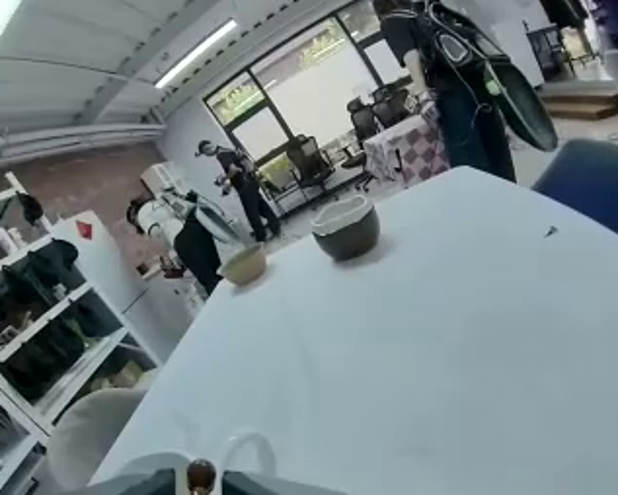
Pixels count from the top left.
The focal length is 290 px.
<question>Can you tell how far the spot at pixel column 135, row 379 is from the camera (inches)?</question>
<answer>71.5in.</answer>
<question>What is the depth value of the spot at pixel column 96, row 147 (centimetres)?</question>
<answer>360.1cm.</answer>
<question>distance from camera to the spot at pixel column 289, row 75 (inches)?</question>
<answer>201.0in.</answer>
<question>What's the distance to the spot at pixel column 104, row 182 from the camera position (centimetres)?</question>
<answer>345.5cm.</answer>
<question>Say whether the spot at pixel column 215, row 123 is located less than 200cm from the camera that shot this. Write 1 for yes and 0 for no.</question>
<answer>0</answer>
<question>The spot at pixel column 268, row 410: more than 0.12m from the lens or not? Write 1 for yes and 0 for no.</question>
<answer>1</answer>
